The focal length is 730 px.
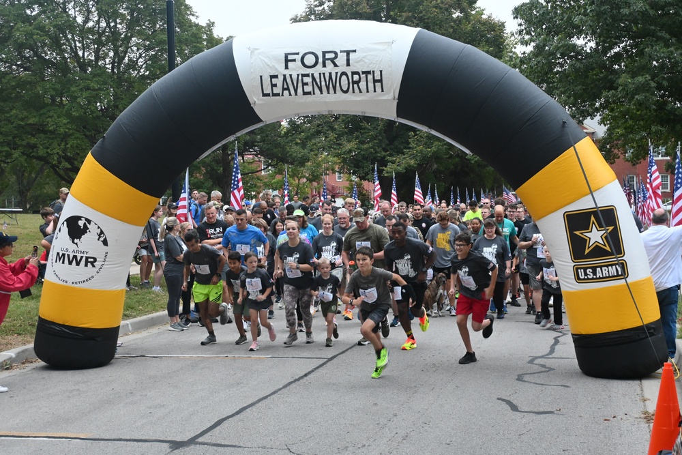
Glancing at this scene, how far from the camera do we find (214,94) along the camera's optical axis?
8844mm

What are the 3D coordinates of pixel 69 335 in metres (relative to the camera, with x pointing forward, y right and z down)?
(9.11, -3.39, 1.35)

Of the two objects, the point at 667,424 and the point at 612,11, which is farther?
the point at 612,11

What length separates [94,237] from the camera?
916 centimetres

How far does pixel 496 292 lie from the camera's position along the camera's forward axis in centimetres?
1274

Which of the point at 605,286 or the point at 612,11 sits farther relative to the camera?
the point at 612,11

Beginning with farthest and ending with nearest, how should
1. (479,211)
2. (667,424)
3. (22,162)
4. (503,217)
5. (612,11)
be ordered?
(22,162), (612,11), (479,211), (503,217), (667,424)

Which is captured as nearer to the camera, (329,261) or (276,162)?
(329,261)

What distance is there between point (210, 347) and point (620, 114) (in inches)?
933

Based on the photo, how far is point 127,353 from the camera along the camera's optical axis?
10.3 meters

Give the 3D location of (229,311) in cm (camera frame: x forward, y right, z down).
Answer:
(1467, -225, 169)

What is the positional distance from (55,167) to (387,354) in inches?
1163

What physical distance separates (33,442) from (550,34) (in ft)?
82.7

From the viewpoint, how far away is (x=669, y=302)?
853cm

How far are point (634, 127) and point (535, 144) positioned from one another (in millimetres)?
24287

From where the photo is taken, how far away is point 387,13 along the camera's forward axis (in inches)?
1597

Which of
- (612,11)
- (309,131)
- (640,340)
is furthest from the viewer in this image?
(309,131)

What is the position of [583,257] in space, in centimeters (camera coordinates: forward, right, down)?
(805, 268, 33)

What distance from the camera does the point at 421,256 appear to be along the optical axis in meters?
10.4

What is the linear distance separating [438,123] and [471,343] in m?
3.45

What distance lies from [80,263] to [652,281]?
269 inches

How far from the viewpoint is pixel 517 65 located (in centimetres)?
2866

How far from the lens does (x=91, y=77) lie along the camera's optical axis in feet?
103
